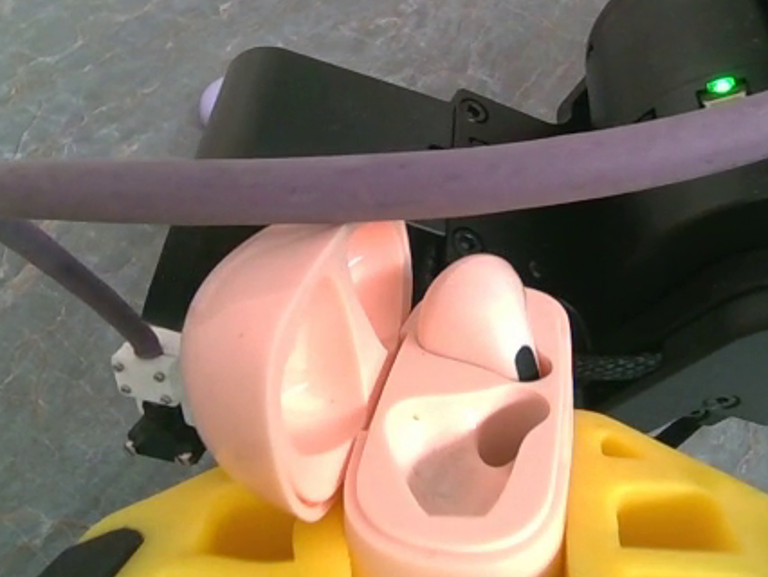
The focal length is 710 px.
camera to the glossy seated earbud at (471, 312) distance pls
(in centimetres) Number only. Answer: 8.1
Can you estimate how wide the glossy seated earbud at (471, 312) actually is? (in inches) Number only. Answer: 0.5
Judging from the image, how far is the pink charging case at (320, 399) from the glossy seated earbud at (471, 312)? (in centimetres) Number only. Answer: 2.0
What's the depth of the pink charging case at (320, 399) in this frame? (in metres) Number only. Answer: 0.069
